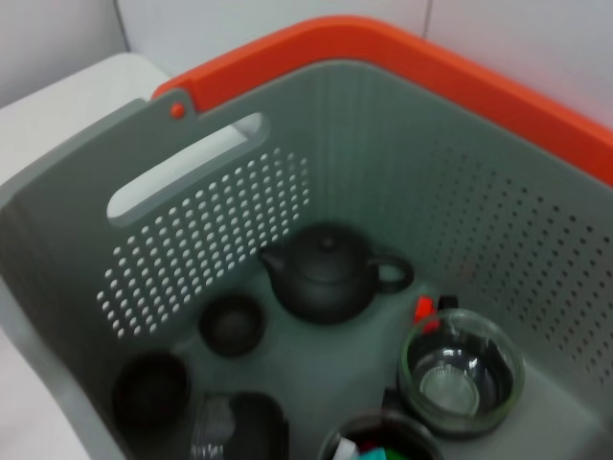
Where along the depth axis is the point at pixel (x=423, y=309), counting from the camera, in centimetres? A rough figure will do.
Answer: 42 centimeters
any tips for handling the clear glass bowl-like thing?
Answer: grip it gently, it could break
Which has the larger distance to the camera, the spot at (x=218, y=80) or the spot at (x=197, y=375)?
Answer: the spot at (x=197, y=375)
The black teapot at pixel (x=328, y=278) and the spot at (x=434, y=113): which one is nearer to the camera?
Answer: the spot at (x=434, y=113)
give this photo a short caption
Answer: dark tea set in a grey crate
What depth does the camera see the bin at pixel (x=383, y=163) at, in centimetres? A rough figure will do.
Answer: 39 centimeters
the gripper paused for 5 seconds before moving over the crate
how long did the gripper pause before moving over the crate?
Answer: 5 seconds
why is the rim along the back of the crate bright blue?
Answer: the rim along the back of the crate isn't blue, it's orange-red.
